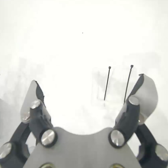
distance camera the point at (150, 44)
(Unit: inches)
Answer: I'd estimate 7.2in.
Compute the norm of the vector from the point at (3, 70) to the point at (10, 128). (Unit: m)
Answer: Around 1.899m, point to point.
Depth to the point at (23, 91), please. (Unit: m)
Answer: 0.401m.
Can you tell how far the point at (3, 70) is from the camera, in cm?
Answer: 44.4cm from the camera.
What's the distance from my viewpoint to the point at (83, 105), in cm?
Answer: Around 28.0cm.
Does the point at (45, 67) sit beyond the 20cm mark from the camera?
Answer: Yes.
